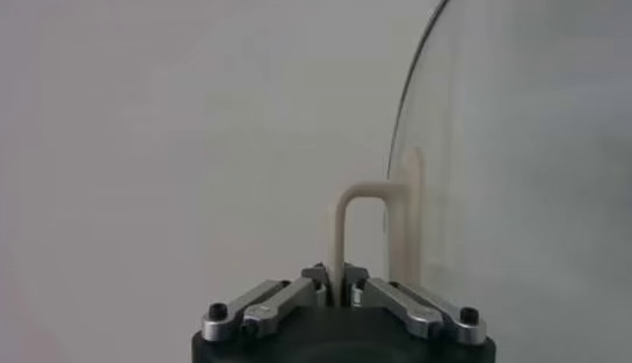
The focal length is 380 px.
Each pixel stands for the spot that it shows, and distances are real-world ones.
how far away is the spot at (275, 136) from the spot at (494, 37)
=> roughly 28.8 centimeters
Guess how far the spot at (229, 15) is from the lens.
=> Maybe 49.8 centimeters.
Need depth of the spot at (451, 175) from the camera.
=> That's 51.7 centimeters.
